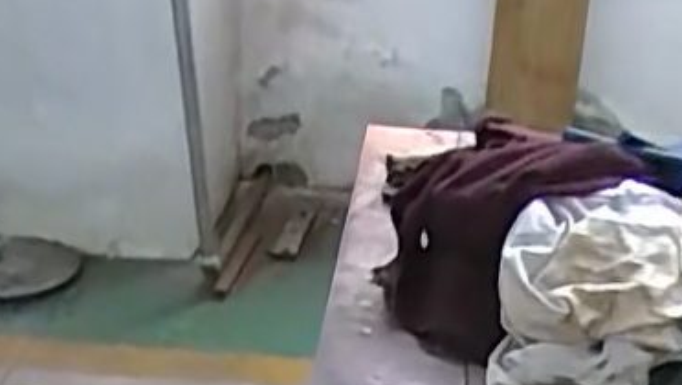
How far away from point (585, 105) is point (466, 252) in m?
1.737

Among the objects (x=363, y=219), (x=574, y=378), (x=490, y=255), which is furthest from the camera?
(x=363, y=219)

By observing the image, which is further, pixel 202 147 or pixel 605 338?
pixel 202 147

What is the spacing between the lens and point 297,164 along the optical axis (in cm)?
244.5

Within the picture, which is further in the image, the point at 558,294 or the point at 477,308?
the point at 477,308

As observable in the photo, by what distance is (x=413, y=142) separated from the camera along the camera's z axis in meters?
1.086

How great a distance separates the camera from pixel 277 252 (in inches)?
88.09

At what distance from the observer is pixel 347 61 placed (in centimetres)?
223.5

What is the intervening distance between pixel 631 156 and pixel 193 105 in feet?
3.865

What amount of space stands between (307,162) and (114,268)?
539mm

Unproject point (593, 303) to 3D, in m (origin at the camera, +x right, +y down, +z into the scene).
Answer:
(0.163, 0.071, 0.670)

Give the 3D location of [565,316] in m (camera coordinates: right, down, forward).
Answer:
(0.144, 0.079, 0.665)

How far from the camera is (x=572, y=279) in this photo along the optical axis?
691mm

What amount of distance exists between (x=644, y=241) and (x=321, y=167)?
168.3 centimetres

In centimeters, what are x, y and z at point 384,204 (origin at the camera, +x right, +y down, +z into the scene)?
(3.9, 1.1, 94.8)

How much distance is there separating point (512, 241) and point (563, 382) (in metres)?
0.105

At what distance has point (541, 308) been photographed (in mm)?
671

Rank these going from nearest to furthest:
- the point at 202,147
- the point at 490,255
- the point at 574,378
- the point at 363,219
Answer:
the point at 574,378
the point at 490,255
the point at 363,219
the point at 202,147

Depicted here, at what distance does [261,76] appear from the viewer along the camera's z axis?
7.432 feet

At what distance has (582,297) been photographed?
26.42 inches

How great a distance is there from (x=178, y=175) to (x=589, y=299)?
1362 mm

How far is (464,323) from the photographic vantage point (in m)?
0.746
